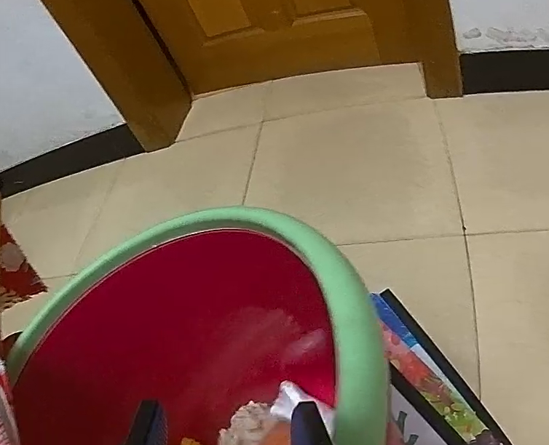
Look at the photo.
From the surface at (322, 378) to the surface at (336, 19) it is 1158 mm.
From the viewpoint of this photo, the surface at (437, 55) is 1037 mm away.
Seen from the camera, of the surface at (533, 291) and the surface at (336, 19) the further one is the surface at (336, 19).
In camera coordinates, the surface at (322, 378) has a depth of 371 mm.
